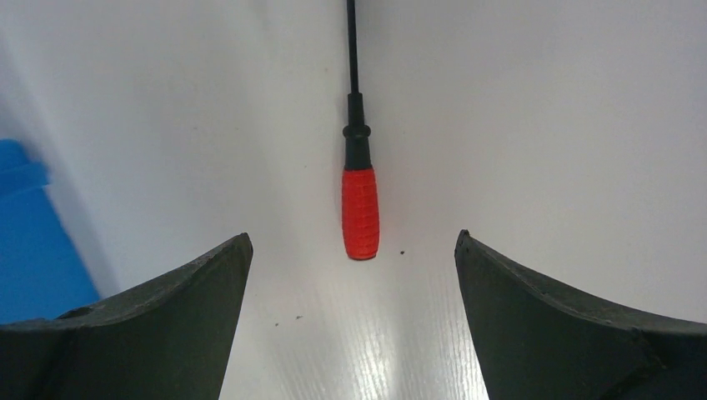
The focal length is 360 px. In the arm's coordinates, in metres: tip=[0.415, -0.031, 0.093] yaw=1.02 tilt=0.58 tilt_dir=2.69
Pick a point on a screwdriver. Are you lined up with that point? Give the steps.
Screwdriver: at (359, 192)
Where the gripper would land: (360, 196)
Error right in the picture: about 0.000 m
Error up in the picture: about 0.002 m
Picture right, in the arm's axes = (cos(yaw), sin(yaw)) = (cos(1.02), sin(1.02)) = (0.523, 0.852)
Picture up, in the arm's axes = (-sin(yaw), cos(yaw)) = (-0.852, 0.523)
Move = error right * picture right + error up * picture up = 0.000 * (0.523, 0.852) + 0.002 * (-0.852, 0.523) = (-0.002, 0.001) m
New position = tip + move = (0.415, -0.031) + (-0.002, 0.001) = (0.413, -0.030) m
Length of the move = sqrt((-0.002)^2 + 0.001^2) = 0.002 m
Lined up (within 0.02 m)? 0.002 < 0.02, so yes
